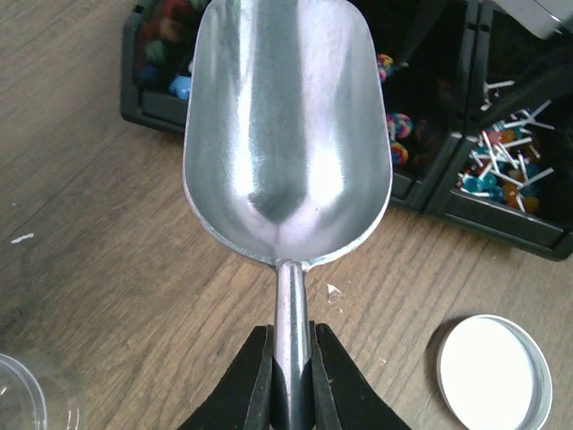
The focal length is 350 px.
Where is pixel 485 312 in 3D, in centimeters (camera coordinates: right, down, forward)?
(15.7, 7.6, 28.0)

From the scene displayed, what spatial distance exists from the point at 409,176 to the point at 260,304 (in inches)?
5.75

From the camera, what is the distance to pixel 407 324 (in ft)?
0.880

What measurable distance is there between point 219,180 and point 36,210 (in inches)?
9.29

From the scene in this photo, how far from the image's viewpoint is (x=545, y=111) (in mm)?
332

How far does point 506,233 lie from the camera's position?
26.9 cm

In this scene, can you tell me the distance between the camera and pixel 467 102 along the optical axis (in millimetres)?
247

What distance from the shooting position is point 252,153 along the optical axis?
0.110 m

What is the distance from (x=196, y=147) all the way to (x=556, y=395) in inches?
12.69

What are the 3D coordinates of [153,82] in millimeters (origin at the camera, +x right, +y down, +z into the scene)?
(-110, -109, 281)

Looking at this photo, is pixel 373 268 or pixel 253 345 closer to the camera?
pixel 253 345

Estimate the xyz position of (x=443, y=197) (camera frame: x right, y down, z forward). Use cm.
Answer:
(11.4, -1.5, 25.9)

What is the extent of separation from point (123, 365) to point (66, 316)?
0.053 m

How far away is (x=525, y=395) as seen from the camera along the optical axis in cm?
25.8

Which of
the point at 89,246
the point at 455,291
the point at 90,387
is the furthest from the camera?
the point at 455,291

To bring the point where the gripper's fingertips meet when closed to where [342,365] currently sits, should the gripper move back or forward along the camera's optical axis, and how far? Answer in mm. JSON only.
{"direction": "back", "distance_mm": 26}

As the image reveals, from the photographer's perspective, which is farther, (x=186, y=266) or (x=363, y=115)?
(x=186, y=266)

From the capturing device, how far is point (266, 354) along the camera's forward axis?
76 millimetres

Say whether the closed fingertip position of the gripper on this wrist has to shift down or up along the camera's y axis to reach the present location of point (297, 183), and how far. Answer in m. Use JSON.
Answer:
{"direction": "up", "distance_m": 0.045}

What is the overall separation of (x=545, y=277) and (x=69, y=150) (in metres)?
0.412

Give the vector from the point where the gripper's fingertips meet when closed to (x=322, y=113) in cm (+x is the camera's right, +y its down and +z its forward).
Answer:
(1.0, -6.8, 1.6)

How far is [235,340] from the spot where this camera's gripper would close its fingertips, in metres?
0.168

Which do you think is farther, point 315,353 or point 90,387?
point 90,387

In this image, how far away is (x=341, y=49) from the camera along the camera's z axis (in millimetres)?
112

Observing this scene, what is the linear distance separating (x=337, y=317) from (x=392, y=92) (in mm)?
220

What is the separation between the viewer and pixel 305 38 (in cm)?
11.3

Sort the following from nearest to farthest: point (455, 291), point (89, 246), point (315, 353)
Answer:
point (315, 353) < point (89, 246) < point (455, 291)
